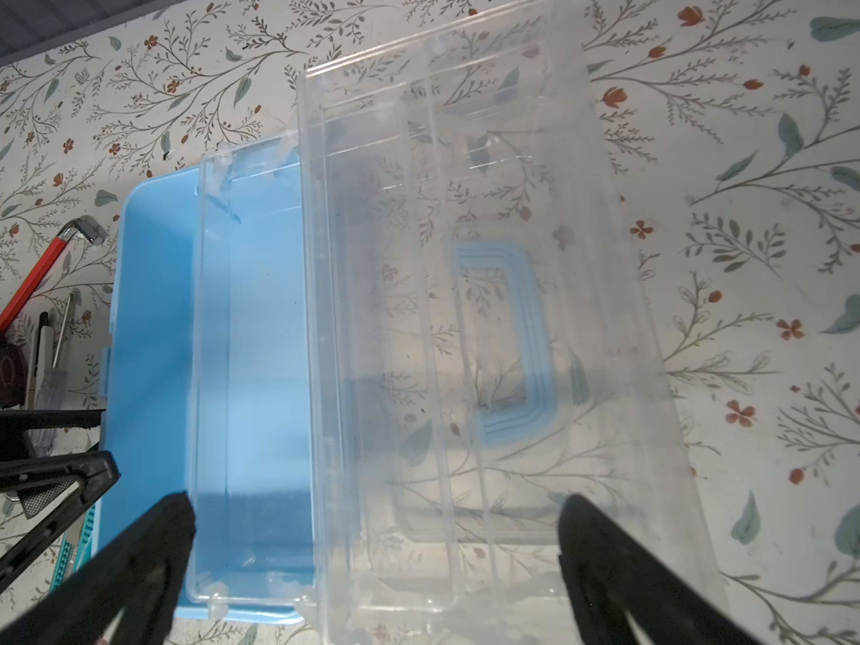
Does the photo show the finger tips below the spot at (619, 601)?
No.

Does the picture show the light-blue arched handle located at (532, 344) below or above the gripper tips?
The light-blue arched handle located at (532, 344) appears above the gripper tips in the picture.

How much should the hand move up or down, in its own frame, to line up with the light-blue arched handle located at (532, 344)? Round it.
Move 5 centimetres down.

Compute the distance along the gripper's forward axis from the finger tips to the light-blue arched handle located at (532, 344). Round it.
About 15 centimetres, forward only.

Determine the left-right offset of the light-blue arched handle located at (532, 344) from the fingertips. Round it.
Looks like 11 centimetres right.

